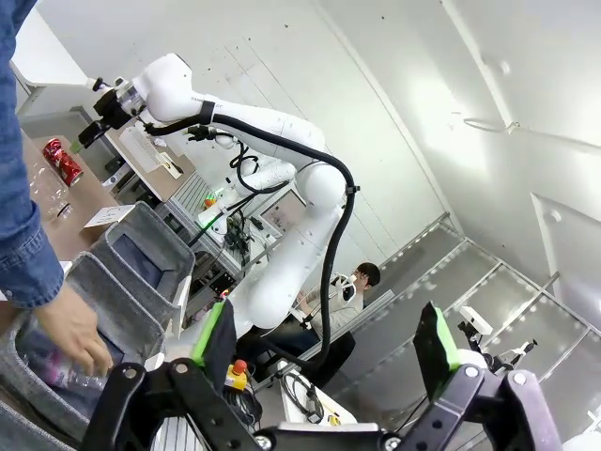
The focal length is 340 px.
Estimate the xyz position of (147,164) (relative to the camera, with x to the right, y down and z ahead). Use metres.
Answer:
(-0.886, -0.381, 1.821)

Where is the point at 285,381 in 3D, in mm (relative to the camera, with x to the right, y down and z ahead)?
(-56, 545, 1146)

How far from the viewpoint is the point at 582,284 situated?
7.321 ft

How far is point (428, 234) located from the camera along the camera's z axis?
4.083m

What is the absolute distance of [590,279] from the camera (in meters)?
2.111

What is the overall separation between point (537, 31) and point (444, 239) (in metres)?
2.765

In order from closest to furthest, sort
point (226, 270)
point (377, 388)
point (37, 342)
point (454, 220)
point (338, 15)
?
point (37, 342) → point (226, 270) → point (377, 388) → point (338, 15) → point (454, 220)

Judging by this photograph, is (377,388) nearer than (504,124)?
No

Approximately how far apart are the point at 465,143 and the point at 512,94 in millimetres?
909

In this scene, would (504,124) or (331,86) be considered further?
(331,86)

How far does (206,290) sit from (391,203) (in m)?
2.597

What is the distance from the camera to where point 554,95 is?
5.312 ft

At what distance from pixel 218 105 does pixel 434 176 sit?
3.572 metres

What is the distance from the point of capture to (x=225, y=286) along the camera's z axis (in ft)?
6.757

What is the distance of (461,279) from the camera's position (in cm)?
321.9

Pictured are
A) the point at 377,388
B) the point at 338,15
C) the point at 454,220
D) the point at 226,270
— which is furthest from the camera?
the point at 454,220

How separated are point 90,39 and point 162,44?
75.6 centimetres

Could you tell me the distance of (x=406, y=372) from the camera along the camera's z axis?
2.682 metres

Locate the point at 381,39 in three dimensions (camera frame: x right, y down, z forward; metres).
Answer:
(0.801, -1.877, 2.935)

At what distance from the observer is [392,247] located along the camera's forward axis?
13.342ft

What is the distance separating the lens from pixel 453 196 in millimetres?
3678

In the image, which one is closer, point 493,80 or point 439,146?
point 493,80

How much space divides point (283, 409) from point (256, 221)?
1968 mm
